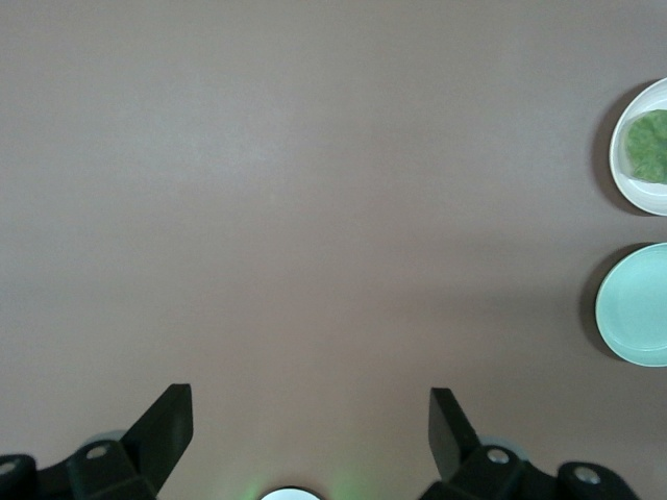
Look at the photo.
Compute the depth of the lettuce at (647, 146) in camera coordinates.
57.9cm
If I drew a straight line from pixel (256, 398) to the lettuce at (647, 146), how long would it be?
71.6cm
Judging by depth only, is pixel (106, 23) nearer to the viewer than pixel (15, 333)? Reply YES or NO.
YES
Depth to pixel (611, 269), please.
62.6cm
